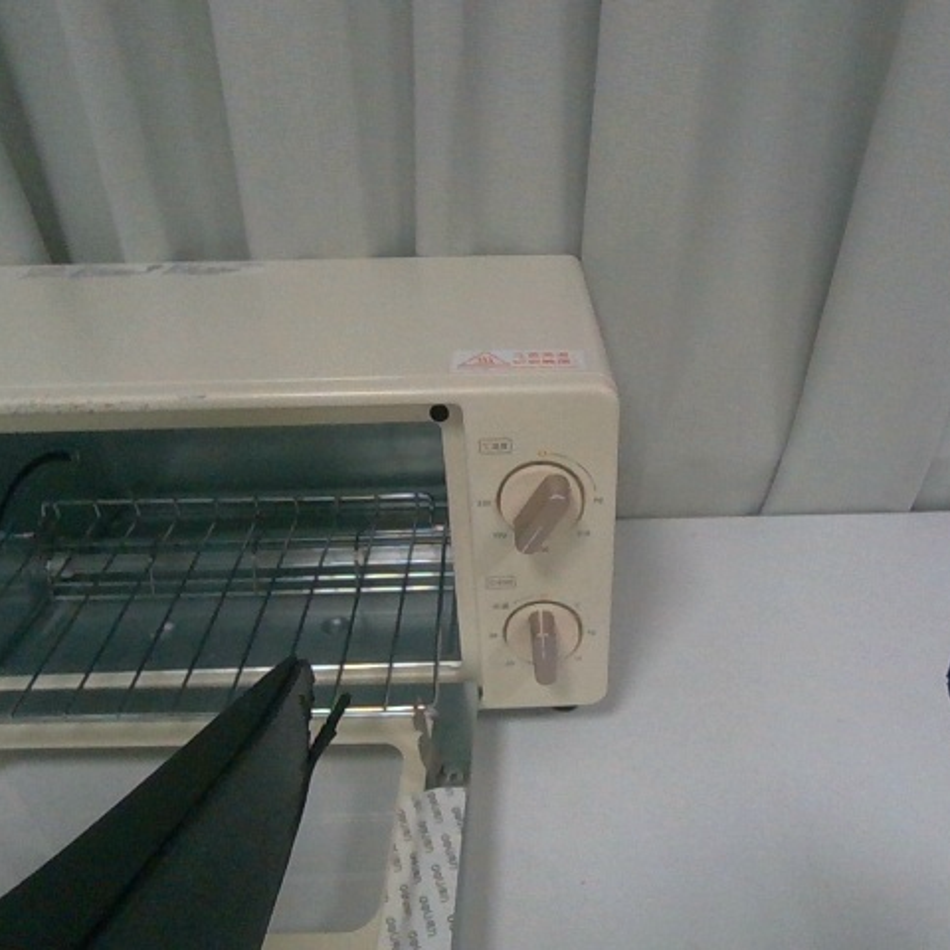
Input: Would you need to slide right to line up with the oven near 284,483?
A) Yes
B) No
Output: B)
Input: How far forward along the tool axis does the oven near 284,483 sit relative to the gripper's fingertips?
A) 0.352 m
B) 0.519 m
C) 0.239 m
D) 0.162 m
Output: A)
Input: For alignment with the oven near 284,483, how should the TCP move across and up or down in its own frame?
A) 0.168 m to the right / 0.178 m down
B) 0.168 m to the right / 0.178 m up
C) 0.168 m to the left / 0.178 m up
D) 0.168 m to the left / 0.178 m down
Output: D)
